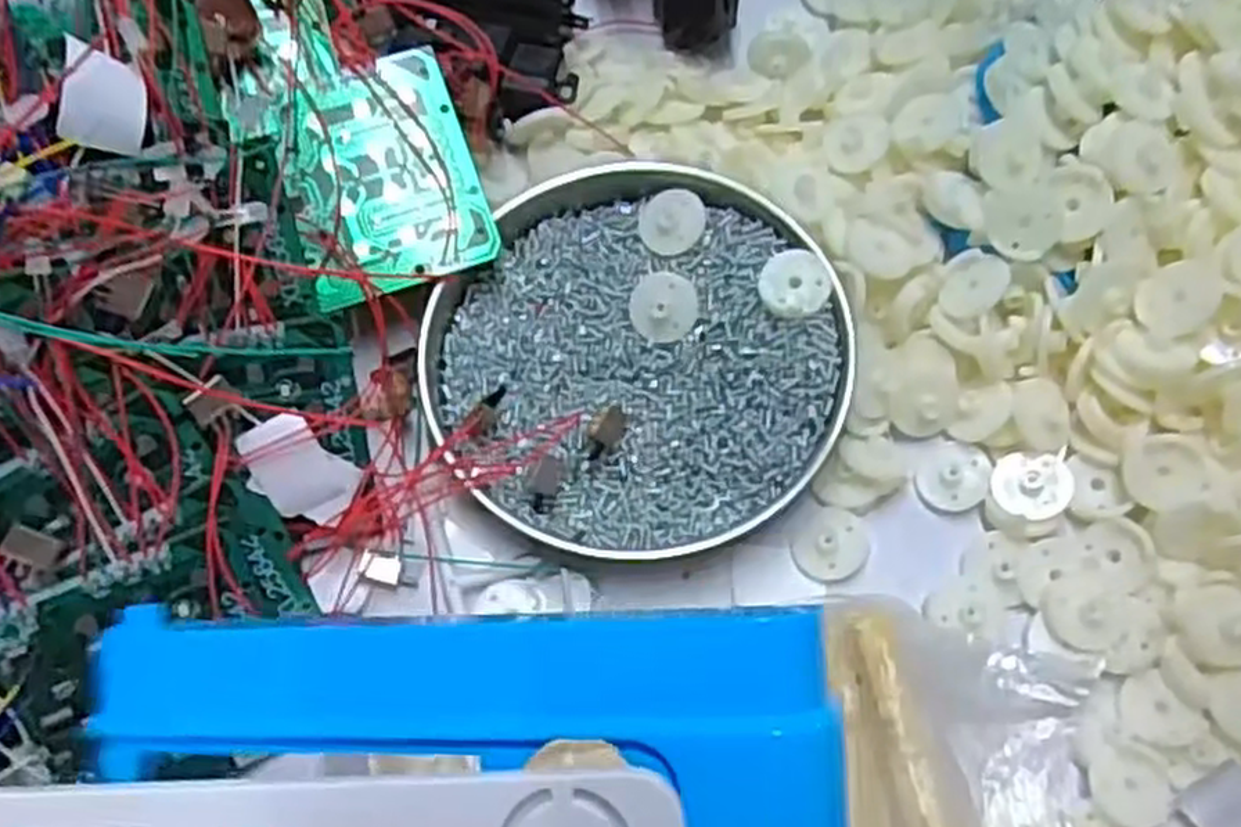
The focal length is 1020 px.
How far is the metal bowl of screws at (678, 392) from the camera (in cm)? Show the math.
Endpoints: (418, 361), (857, 361)
Real size ≈ 14.4 cm
Apparent size = 857 − 418 = 439 px
Distance from the camera = focal length × real size ÷ apparent size = 1020 × 14.4 ÷ 439 = 33.5 cm
